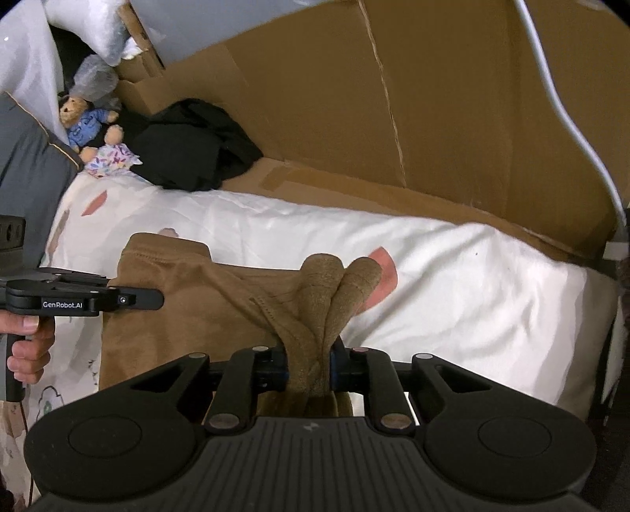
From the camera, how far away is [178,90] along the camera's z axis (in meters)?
0.48

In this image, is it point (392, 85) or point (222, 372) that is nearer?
point (222, 372)

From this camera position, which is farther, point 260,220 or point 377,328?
point 260,220

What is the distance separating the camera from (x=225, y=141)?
454 mm

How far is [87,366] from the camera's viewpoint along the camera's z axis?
0.964 feet

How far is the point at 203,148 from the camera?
1.444ft

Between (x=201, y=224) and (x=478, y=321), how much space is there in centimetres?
34.2

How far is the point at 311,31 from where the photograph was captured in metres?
0.22

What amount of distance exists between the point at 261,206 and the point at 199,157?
181mm

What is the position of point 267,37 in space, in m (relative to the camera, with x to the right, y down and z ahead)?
(-0.052, -0.260, 0.251)

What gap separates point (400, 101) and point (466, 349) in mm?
222

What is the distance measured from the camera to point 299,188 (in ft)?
1.30

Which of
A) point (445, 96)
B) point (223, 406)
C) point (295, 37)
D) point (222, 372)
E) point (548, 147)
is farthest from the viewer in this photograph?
point (295, 37)

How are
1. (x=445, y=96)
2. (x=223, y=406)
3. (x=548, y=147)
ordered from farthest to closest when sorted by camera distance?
(x=445, y=96)
(x=548, y=147)
(x=223, y=406)

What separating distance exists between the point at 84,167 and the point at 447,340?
35.67 inches

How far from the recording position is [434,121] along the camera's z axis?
0.23 metres

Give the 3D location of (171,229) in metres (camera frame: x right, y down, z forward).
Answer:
(-0.211, -0.056, 0.393)

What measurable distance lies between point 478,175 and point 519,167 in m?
0.05

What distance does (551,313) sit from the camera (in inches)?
6.27

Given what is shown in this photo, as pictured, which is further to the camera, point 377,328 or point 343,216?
point 343,216

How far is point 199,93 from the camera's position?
1.468 ft

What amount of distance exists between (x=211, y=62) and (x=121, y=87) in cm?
45.1

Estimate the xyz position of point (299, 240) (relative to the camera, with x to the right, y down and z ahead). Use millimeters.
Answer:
(-15, -28, 298)
